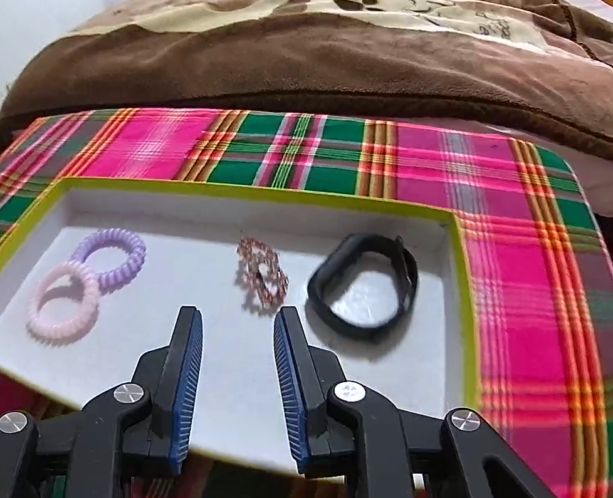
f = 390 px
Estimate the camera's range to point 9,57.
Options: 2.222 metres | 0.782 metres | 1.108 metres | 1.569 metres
1.108 metres
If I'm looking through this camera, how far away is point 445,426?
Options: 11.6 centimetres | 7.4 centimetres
7.4 centimetres
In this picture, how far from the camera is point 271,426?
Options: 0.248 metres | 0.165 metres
0.165 metres
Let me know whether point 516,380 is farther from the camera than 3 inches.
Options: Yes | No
Yes
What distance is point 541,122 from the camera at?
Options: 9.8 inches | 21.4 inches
21.4 inches
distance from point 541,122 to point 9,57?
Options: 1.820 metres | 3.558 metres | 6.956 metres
1.820 metres
